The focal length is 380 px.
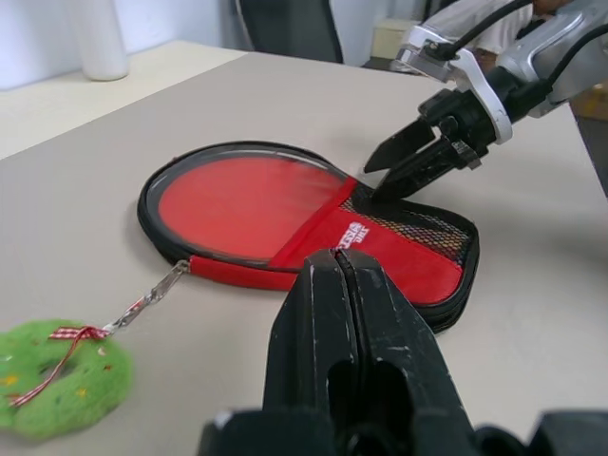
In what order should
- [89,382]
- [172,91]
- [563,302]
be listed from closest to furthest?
1. [89,382]
2. [563,302]
3. [172,91]

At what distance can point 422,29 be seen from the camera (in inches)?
10.76

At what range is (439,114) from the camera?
0.922ft

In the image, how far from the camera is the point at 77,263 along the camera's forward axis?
0.869 ft

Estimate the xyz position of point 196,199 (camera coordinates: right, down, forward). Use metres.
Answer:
(-0.093, -0.026, 0.321)

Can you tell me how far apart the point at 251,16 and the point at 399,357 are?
1048 millimetres

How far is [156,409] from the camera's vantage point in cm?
18.8

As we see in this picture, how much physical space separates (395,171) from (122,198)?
0.773ft

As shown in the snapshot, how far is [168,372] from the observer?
20.4 centimetres

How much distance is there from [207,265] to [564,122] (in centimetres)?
51.1

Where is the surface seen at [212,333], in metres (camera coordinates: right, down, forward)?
(-0.055, 0.063, 0.225)

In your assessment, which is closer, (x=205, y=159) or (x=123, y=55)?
(x=205, y=159)

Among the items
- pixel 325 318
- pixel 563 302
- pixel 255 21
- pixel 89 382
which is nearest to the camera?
pixel 325 318

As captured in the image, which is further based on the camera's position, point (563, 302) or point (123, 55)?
point (123, 55)

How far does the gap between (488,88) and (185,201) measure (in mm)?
250

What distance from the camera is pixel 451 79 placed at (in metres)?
0.287

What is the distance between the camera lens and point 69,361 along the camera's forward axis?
20.1 centimetres

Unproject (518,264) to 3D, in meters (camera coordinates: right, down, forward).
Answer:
(0.163, 0.026, 0.283)

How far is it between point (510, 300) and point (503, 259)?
0.136ft

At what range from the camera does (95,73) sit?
586mm

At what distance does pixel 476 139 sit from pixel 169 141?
31.5cm

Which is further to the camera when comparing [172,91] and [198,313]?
[172,91]

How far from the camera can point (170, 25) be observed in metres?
0.810
